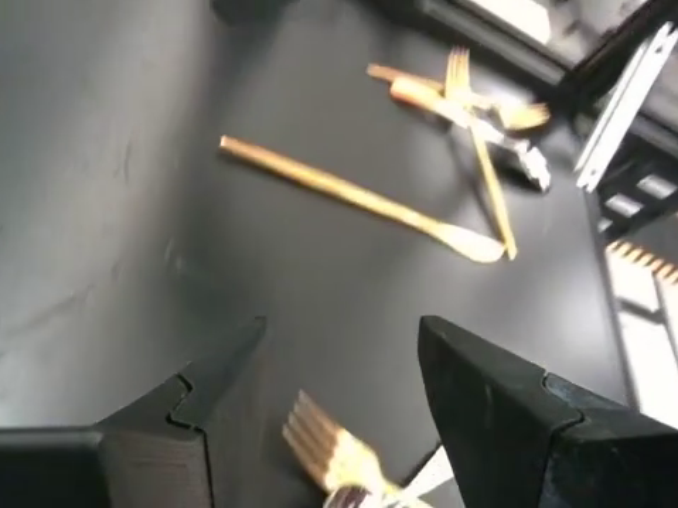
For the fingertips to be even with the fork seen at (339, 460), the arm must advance 7.5 cm.
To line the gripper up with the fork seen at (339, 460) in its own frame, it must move 10.9 cm down.
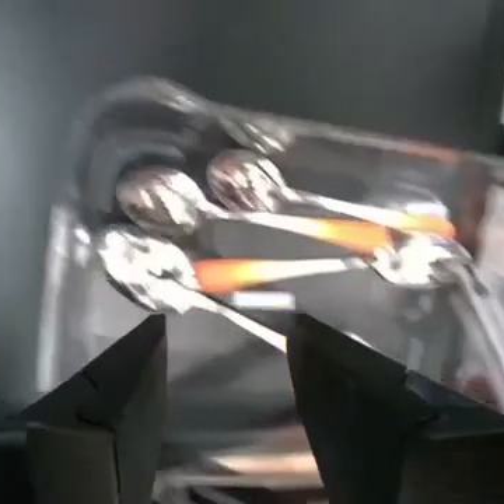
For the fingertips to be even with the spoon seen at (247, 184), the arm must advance 18.4 cm.
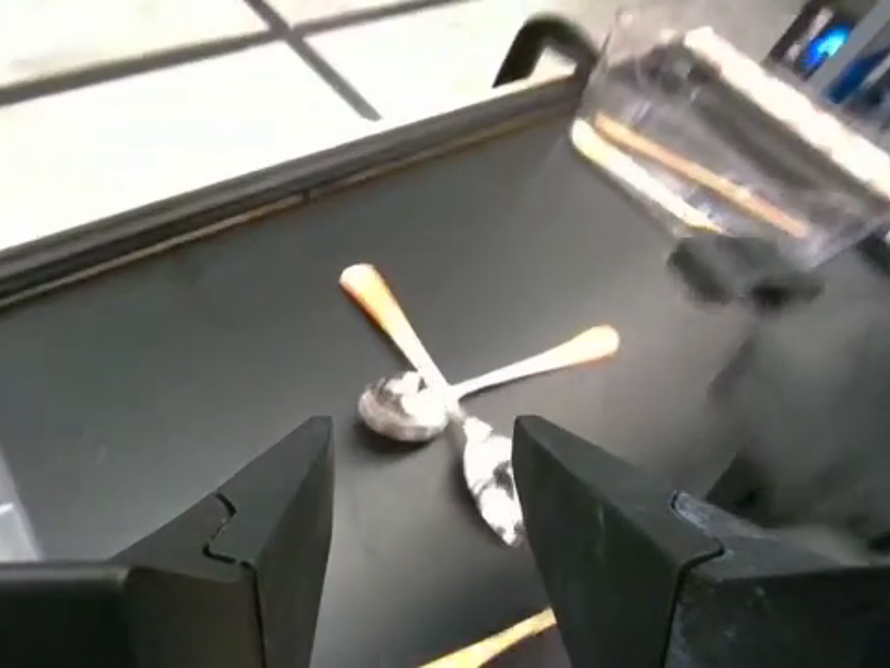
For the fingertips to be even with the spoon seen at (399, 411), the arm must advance 19.2 cm.
